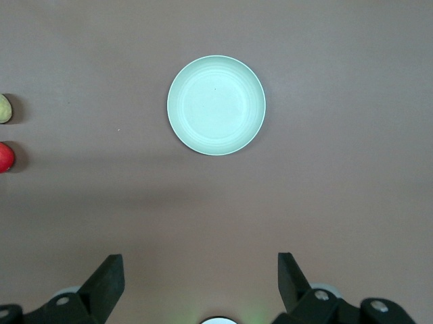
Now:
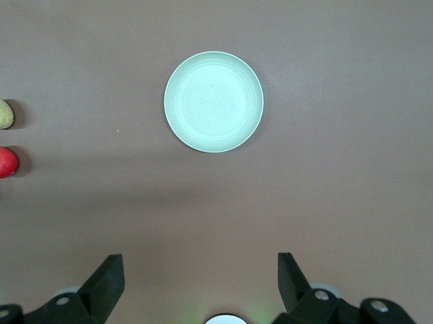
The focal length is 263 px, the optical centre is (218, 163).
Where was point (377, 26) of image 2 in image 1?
[377, 39]
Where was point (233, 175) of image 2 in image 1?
[232, 178]
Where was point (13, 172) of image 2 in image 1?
[8, 168]
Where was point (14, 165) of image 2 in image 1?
[10, 161]
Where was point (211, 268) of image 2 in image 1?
[207, 270]
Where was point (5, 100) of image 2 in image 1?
[4, 95]
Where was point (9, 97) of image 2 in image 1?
[9, 91]
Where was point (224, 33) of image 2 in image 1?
[229, 38]
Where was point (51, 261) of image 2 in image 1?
[44, 260]
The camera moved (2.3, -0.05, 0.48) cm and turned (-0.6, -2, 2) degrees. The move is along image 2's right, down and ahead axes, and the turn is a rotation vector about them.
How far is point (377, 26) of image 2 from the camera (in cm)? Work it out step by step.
Match in image 1: (377, 39)
Lens distortion: small
With the camera's turn undone = (377, 39) rotated by (0.6, 2, -2) degrees = (386, 27)
Parallax in x = 386 - 377 = 9 px, too small to triangulate
Depth by eye ≈ 57.5 cm
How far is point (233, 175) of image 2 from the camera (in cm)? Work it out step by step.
Match in image 1: (232, 178)
Lens distortion: small
With the camera's turn undone = (232, 178) rotated by (0.6, 2, -2) degrees = (242, 175)
Parallax in x = 242 - 233 = 9 px, too small to triangulate
Depth by eye ≈ 64.6 cm
